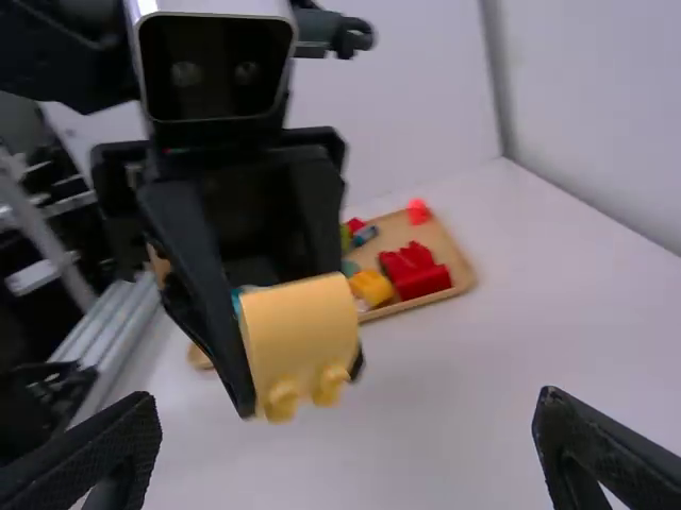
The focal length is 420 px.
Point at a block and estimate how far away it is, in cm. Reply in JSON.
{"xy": [300, 334], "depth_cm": 12.0}
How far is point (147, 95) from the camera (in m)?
0.133
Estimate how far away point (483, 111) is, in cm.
78.7
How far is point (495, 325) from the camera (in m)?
0.430
